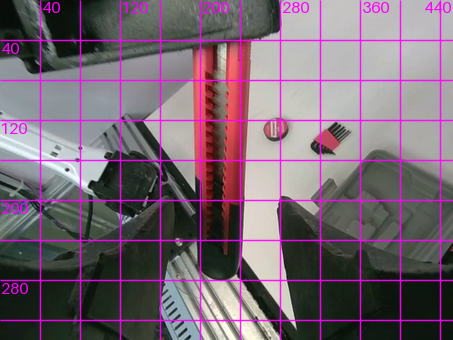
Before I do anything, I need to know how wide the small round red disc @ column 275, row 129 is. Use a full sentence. The small round red disc @ column 275, row 129 measures 44mm across.
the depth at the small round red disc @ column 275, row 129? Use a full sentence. The z-distance from the camera to the small round red disc @ column 275, row 129 is 485mm.
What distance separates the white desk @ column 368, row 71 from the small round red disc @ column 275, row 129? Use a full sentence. The segment joining the white desk @ column 368, row 71 and the small round red disc @ column 275, row 129 has a length of 193mm.
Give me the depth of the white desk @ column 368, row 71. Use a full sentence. The camera sees the white desk @ column 368, row 71 at a depth of 482mm.
